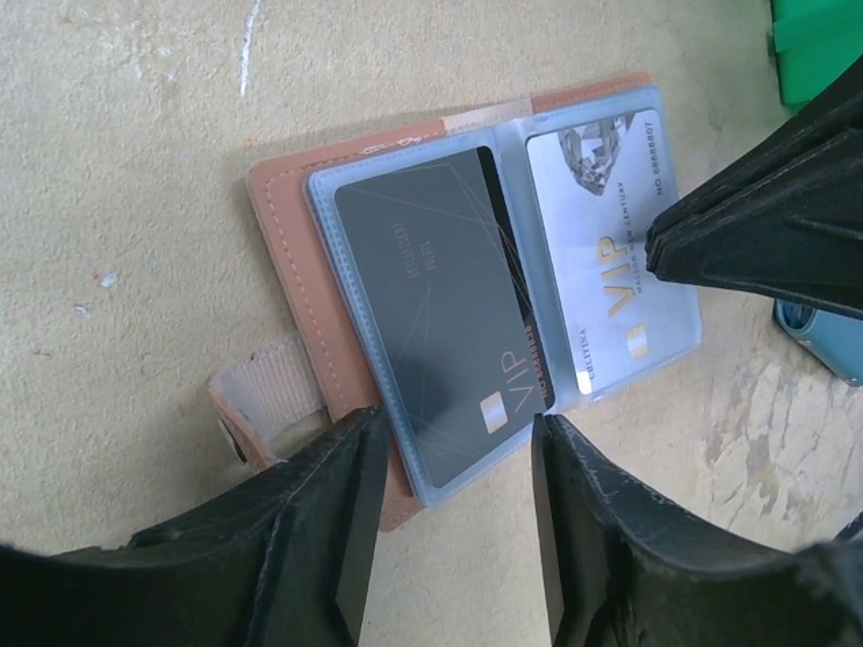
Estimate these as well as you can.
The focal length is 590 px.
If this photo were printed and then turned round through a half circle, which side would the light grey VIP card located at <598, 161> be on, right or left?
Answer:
left
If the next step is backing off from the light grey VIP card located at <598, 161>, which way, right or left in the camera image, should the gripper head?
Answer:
left
